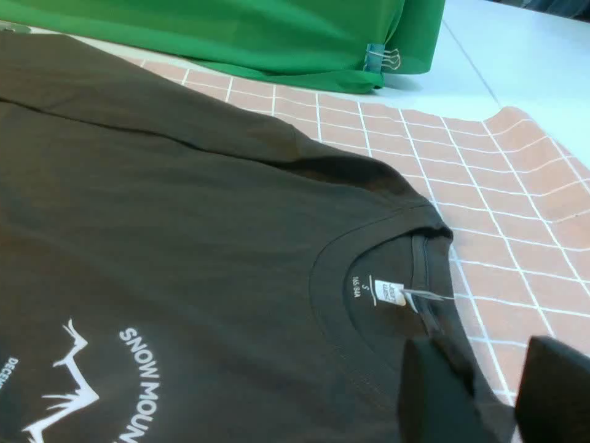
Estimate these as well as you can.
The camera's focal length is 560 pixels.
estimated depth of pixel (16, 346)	265 millimetres
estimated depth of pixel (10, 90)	481 millimetres
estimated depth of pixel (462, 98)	694 millimetres
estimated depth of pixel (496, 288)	379 millimetres
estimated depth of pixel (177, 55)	660 millimetres
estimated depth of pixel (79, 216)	357 millimetres
